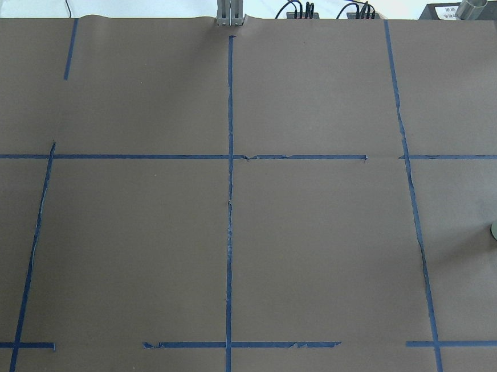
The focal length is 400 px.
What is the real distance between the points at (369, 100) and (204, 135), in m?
0.40
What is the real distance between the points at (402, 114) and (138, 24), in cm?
69.7
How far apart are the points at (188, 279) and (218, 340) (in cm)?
13.2
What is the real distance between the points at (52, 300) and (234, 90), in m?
0.61
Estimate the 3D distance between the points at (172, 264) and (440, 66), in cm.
80.5
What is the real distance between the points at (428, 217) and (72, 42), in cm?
94.7
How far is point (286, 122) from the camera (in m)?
0.93
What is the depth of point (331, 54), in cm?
100.0
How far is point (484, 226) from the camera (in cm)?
84.2
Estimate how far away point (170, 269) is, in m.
0.81
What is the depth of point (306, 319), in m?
0.77
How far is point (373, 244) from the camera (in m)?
0.82
